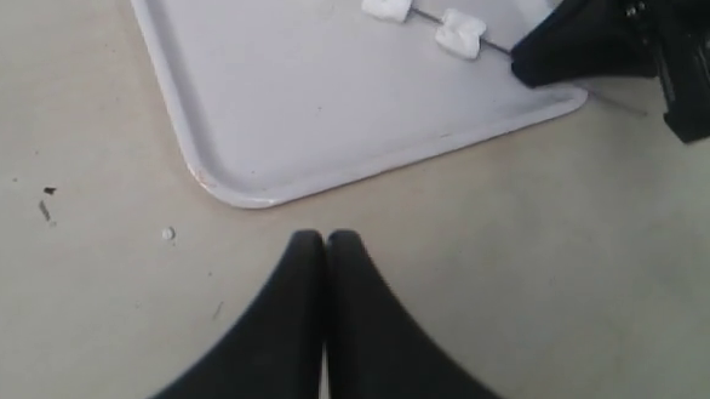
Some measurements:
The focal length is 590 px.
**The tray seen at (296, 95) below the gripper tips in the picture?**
No.

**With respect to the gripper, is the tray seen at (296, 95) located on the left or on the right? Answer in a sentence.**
To center on the tray, the arm must translate left.

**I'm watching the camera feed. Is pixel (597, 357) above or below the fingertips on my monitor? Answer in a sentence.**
In the photo, pixel (597, 357) is below the fingertips.

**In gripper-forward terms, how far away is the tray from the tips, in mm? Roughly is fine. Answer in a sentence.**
Ignoring sideways offset, the tray is ahead of the fingertips along the gripper's axis by 188 millimeters.

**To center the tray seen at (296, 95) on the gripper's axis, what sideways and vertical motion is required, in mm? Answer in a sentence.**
It's 15 millimeters to the left and 26 millimeters down in the gripper's frame.

